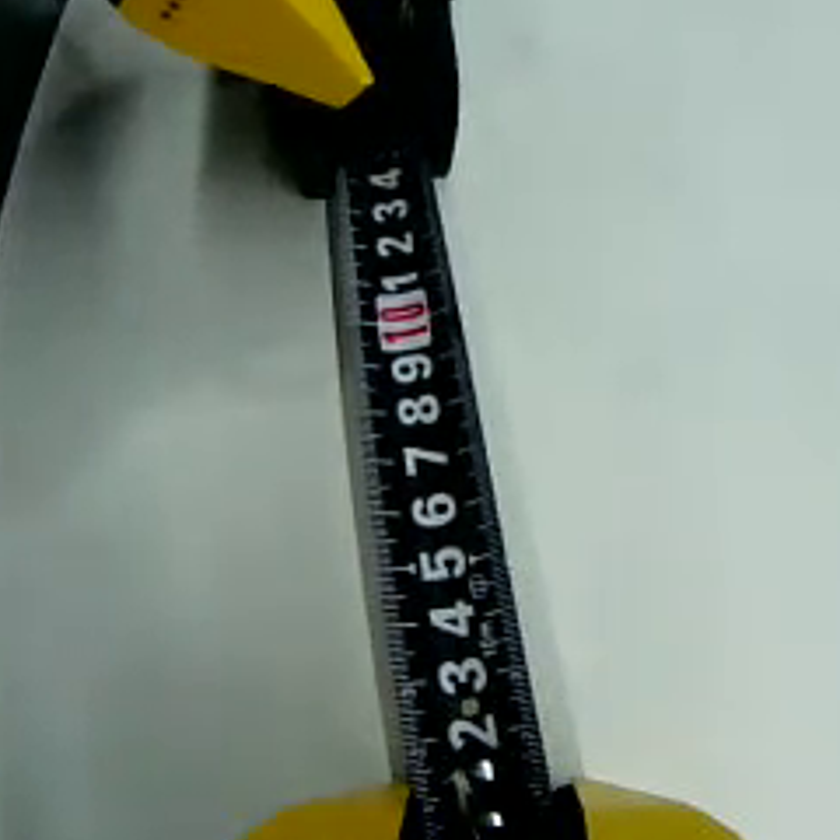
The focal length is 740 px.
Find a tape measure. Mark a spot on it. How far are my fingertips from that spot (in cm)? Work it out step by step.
Where the fingertips would meet: at (499, 779), depth ≈ 12.5 cm
Tape measure: at (439, 593), depth ≈ 12.5 cm
Ahead = object depth - fingertip depth = 12.5 - 12.5 = 0.0 cm
Right of the fingertips ≈ -1.1 cm
Down from the fingertips ≈ -3.6 cm
Straight-line distance = √(ahead² + right² + down²) = √(0.0² + (-1.1)² + (-3.6)²) = 3.8 cm
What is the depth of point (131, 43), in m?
0.206
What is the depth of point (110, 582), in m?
0.144
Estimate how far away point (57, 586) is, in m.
0.144
